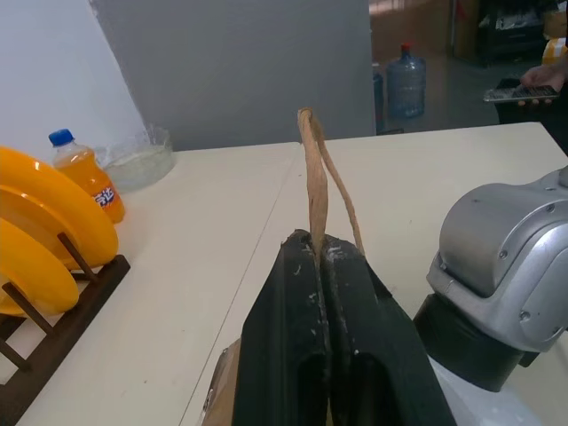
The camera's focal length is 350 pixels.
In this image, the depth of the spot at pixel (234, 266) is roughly 425 millimeters.
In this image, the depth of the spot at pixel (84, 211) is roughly 369 millimeters.
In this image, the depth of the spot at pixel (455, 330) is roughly 177 millimeters.
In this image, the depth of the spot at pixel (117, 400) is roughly 307 millimeters.
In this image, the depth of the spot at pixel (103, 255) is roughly 423 millimeters.
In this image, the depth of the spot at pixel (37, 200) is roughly 357 millimeters.
